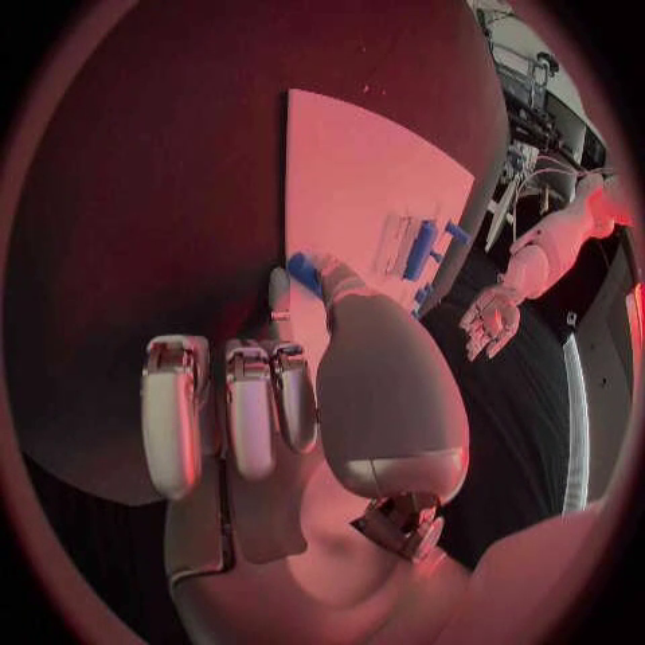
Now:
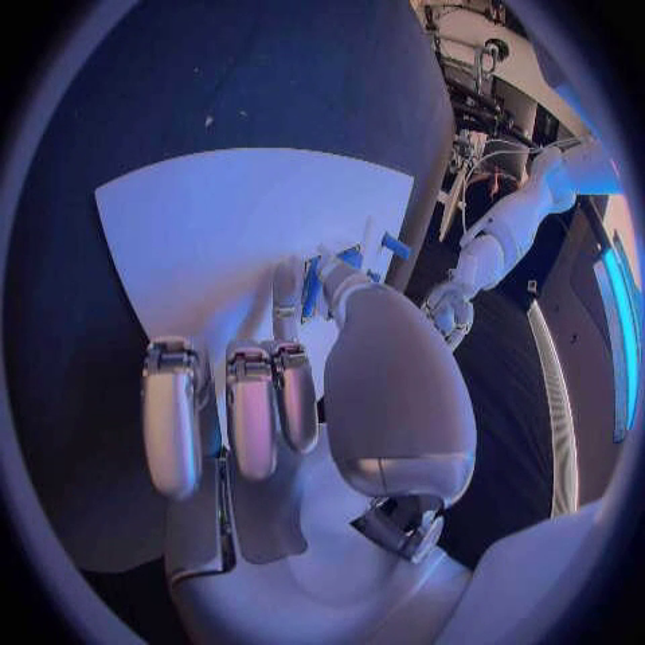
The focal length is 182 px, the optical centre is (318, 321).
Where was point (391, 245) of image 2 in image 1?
[452, 230]
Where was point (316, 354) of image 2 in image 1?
hidden
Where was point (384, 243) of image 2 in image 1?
[448, 229]
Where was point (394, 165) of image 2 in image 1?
[461, 162]
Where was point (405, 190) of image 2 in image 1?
[466, 186]
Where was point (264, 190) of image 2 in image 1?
[385, 150]
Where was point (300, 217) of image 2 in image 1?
[400, 181]
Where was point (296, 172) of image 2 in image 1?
[404, 145]
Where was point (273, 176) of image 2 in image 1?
[391, 142]
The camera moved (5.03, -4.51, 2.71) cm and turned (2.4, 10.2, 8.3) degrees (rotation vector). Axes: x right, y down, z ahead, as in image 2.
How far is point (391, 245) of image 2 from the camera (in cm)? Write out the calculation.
Same point in image 1: (452, 230)
Lens distortion: too large to triangulate
Depth by eye: about 24.6 cm
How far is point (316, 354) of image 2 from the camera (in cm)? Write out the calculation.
Same point in image 1: hidden, so can't triangulate
Depth by eye: about 27.4 cm
